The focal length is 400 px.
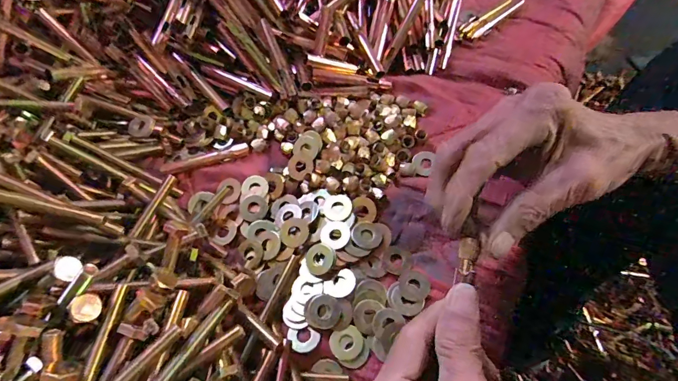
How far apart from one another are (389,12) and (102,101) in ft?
0.990

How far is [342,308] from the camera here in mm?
301

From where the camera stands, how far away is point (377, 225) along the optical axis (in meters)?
0.334

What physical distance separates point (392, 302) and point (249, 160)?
0.185 m

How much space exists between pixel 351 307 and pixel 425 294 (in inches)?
2.29

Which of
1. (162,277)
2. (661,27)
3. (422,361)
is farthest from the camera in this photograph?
(661,27)

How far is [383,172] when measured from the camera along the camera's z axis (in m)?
0.357

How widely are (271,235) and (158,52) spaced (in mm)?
226

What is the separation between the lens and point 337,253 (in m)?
0.318

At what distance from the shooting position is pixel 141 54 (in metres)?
0.401

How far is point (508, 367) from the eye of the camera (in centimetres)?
64.1

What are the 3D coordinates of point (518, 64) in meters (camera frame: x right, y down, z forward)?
(0.186, -0.131, 0.413)

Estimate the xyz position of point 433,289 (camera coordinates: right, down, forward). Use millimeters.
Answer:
(74, 78, 310)

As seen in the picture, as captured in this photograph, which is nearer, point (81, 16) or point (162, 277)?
point (162, 277)

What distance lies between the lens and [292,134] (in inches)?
15.00

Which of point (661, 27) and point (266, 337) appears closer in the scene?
point (266, 337)

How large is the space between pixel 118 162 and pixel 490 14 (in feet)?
1.359

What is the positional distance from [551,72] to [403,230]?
0.806ft

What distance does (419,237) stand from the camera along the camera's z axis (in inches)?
13.09

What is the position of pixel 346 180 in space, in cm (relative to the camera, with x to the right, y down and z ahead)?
(0.6, -0.8, 33.9)

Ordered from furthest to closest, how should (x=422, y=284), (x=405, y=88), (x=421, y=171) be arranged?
(x=405, y=88), (x=421, y=171), (x=422, y=284)

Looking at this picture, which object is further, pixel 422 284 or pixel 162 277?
pixel 422 284

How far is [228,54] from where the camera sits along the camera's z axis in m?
0.403
